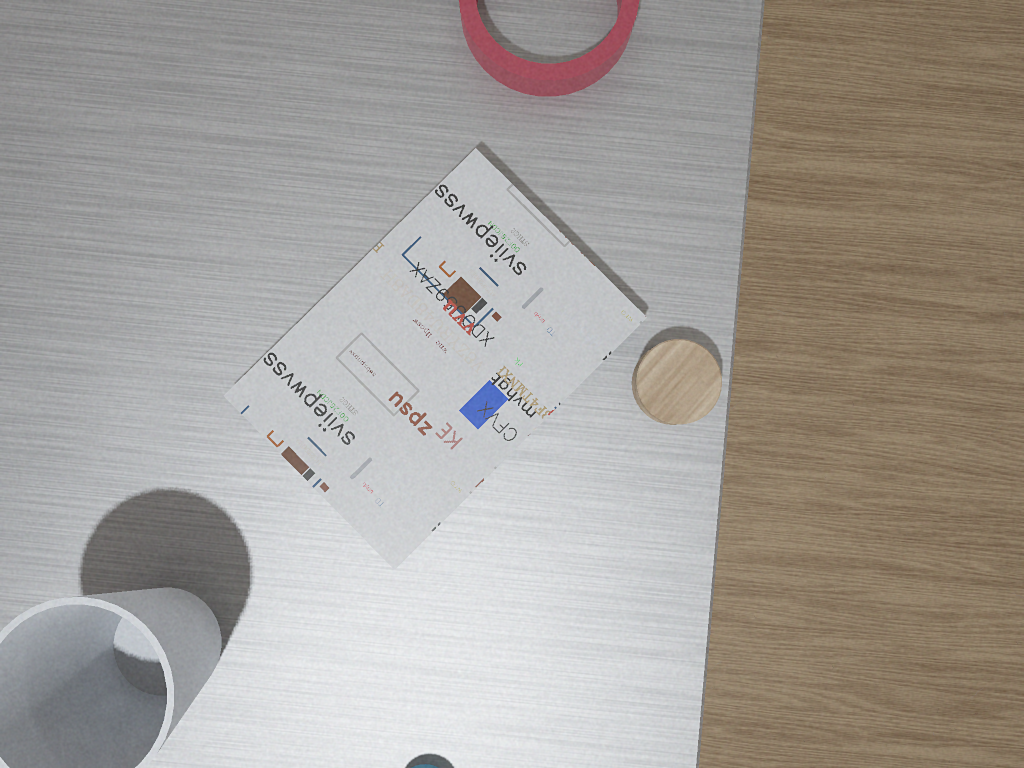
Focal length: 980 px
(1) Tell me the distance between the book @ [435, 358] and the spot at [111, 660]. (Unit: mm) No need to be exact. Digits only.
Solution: 227
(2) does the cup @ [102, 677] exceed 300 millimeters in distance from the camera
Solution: Yes.
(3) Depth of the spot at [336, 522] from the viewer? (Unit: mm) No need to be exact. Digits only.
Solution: 512
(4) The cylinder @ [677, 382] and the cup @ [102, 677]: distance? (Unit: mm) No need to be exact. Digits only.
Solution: 324
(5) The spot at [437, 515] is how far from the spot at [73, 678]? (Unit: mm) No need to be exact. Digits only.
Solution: 189
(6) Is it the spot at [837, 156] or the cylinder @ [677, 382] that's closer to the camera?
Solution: cylinder @ [677, 382]
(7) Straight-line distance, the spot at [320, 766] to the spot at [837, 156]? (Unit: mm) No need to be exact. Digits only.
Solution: 968
